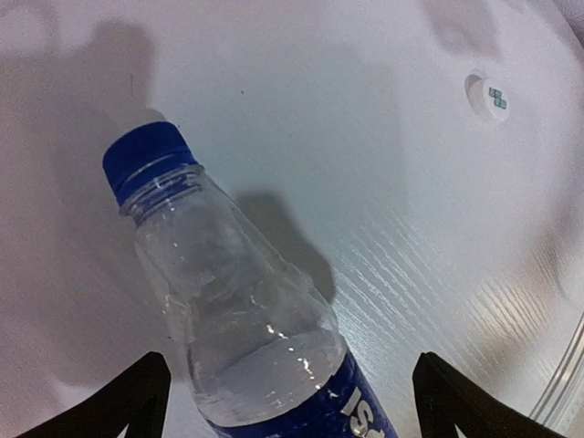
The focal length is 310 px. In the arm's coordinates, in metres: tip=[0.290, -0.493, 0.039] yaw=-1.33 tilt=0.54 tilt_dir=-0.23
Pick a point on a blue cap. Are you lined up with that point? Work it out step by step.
Blue cap: pixel (155, 148)
Going straight down, the gripper lands at: (290, 374)
Error right in the picture ≈ -0.044 m
Error up in the picture ≈ 0.075 m
Picture right, in the arm's axes = (cos(yaw), sin(yaw)) = (cos(-1.33), sin(-1.33)) = (0.238, -0.971)
Picture up, in the arm's axes = (-sin(yaw), cos(yaw)) = (0.971, 0.238)
Move = error right × picture right + error up × picture up = -0.044 × (0.238, -0.971) + 0.075 × (0.971, 0.238) = (0.062, 0.061) m
Target = tip + move = (0.290, -0.493) + (0.062, 0.061) = (0.352, -0.432) m
Distance to move = √(0.062² + 0.061²) = 0.087 m
Lined up (within 0.02 m)? 0.087 ≥ 0.02, so no
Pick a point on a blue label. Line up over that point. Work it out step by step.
Blue label: pixel (315, 419)
Going straight down, the gripper lands at: (290, 374)
Error right in the picture ≈ 0.002 m
Error up in the picture ≈ -0.007 m
Picture right, in the arm's axes = (cos(yaw), sin(yaw)) = (cos(-1.33), sin(-1.33)) = (0.238, -0.971)
Picture up, in the arm's axes = (-sin(yaw), cos(yaw)) = (0.971, 0.238)
Move = error right × picture right + error up × picture up = 0.002 × (0.238, -0.971) + (-0.007) × (0.971, 0.238) = (-0.006, -0.004) m
Target = tip + move = (0.290, -0.493) + (-0.006, -0.004) = (0.284, -0.497) m
Distance to move = √((-0.006)² + (-0.004)²) = 0.007 m
Lined up before the move (within 0.02 m)? 0.007 < 0.02, so yes
